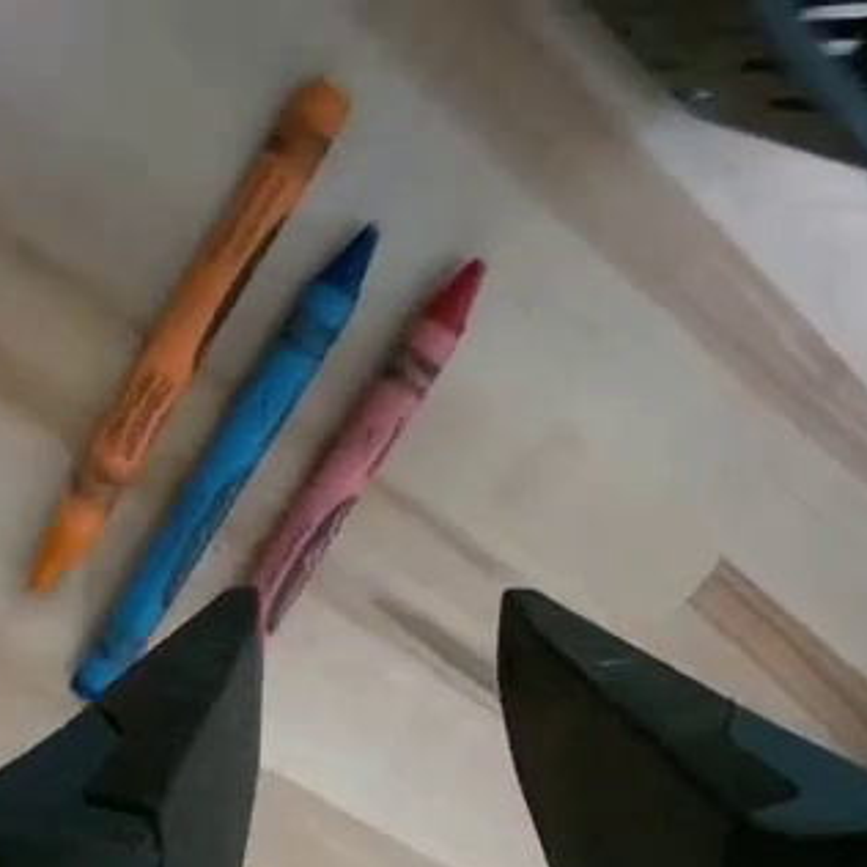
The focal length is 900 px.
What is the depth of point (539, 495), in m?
0.169
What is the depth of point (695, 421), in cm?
17.1
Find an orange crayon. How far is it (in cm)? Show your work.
Pixel: (314, 113)
Endpoints: (36, 591), (330, 86)
Span in pixels = sqrt((330 - 36)**2 + (591 - 86)**2) = 584 px
Real span ~ 9.3 cm
Distance from the camera = focal length * real span / span in pixels = 900 * 9.3 / 584 = 14.3 cm
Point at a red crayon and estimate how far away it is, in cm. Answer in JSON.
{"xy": [388, 407], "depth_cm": 15.3}
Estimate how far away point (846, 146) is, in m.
0.108
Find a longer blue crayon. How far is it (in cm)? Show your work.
Pixel: (319, 316)
Endpoints: (82, 696), (375, 226)
Span in pixels = sqrt((375 - 82)**2 + (696 - 226)**2) = 554 px
Real span ~ 9.4 cm
Distance from the camera = focal length * real span / span in pixels = 900 * 9.4 / 554 = 15.3 cm
